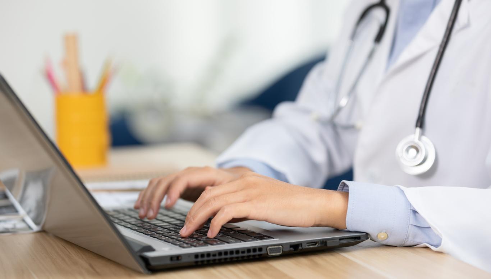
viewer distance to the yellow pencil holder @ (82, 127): 1238 millimetres
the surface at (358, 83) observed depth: 1105 millimetres
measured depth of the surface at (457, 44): 957 millimetres
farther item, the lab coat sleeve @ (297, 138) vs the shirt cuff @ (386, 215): the lab coat sleeve
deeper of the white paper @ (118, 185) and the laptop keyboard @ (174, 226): the white paper
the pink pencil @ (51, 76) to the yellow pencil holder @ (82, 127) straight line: 94 millimetres
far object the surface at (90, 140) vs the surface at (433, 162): the surface at (90, 140)
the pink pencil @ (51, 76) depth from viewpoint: 1245 millimetres
